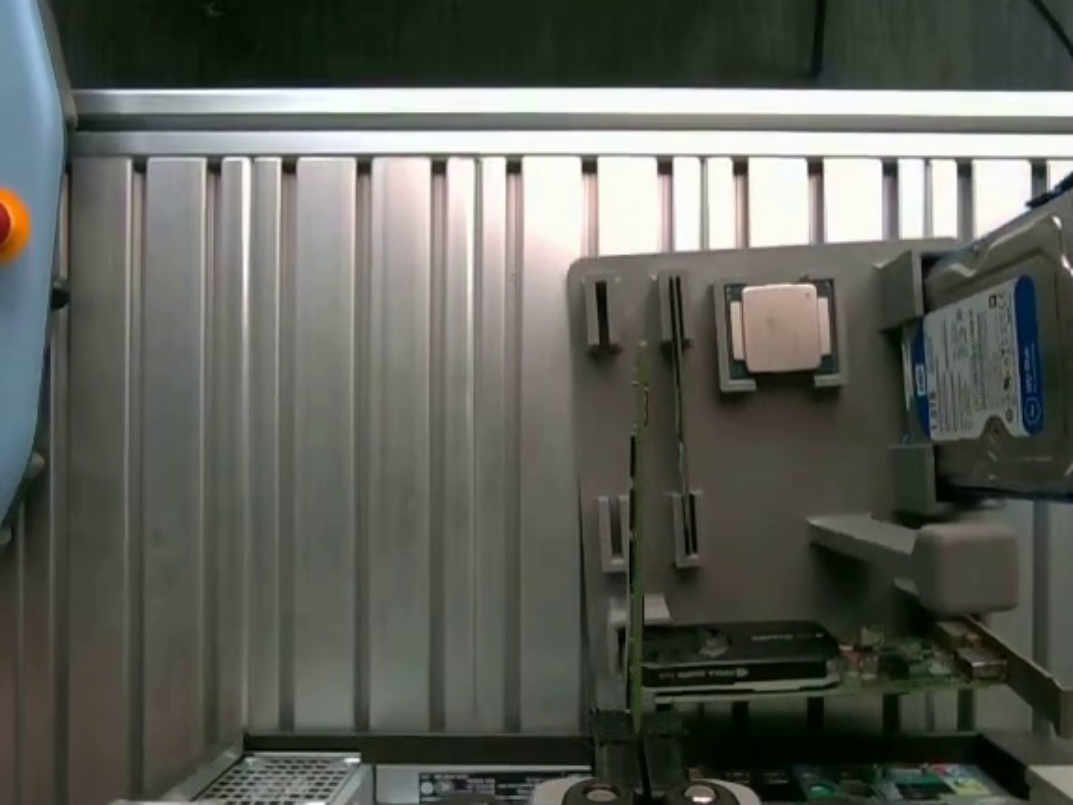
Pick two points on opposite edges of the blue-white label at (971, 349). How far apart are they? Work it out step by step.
Physical span ≈ 5.8 cm
Edges: (968, 298), (977, 436)
Span in the image = sqrt((977 - 968)^2 + (436 - 298)^2) = 138 px
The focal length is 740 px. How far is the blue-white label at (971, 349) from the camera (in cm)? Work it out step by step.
Depth = focal length * physical span / span in the image = 740 * 5.8 / 138 = 31.1 cm
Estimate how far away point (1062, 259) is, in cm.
24.7
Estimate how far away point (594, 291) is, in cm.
36.2
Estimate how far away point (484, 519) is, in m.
0.384
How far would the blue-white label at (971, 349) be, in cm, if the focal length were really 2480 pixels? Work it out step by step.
Depth = focal length * physical span / span in the image = 2480 * 5.8 / 138 = 104.2 cm
